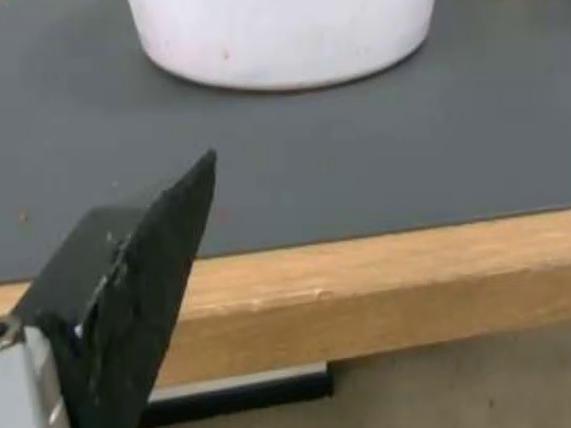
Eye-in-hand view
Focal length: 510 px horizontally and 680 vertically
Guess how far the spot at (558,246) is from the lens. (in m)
about 0.171 m
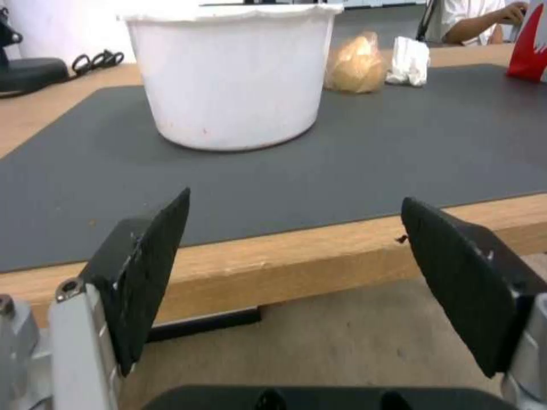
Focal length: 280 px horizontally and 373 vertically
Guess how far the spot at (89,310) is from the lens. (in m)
about 0.069 m
